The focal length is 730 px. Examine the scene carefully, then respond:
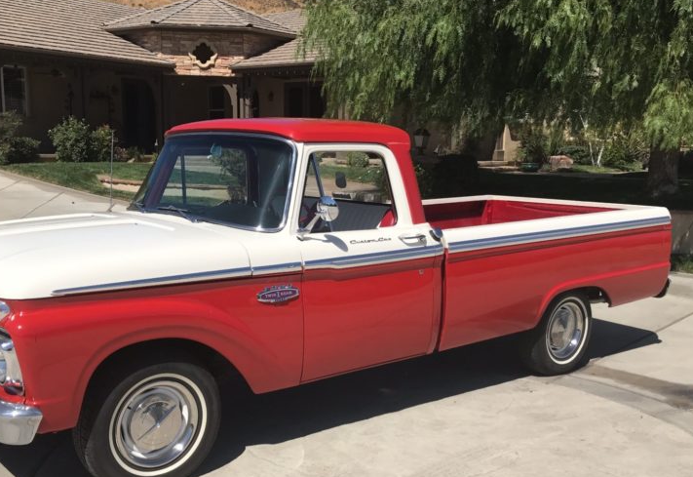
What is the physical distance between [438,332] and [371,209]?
0.95 m

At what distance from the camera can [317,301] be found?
14.1 feet

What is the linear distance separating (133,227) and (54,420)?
50.1 inches

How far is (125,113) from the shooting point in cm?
2537

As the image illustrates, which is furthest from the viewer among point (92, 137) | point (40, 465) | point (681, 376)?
point (92, 137)

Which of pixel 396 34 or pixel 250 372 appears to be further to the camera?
pixel 396 34

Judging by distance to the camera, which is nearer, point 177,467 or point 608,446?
point 177,467

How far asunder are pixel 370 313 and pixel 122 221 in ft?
5.38

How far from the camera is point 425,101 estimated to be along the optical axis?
1233 centimetres

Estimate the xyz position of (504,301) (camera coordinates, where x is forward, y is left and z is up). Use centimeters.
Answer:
(533, -113, -46)

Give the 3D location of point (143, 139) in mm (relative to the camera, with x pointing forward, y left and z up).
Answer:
(26329, 7357, 3608)

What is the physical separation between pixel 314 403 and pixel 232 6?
24.4 m

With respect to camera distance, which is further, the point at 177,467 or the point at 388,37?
the point at 388,37

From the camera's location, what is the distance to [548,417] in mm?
5133

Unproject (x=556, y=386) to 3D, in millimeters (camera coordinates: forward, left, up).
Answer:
(5826, -1642, -1165)

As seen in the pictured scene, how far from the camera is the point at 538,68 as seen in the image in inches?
460

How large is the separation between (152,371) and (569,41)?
792 centimetres

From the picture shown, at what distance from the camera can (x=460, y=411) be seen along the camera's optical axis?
521cm

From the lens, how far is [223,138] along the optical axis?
4.69m

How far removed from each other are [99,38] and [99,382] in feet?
73.4

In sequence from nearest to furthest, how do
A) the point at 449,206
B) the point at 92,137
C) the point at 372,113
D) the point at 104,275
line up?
the point at 104,275 < the point at 449,206 < the point at 372,113 < the point at 92,137

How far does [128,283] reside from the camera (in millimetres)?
3562

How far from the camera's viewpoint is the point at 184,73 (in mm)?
24965
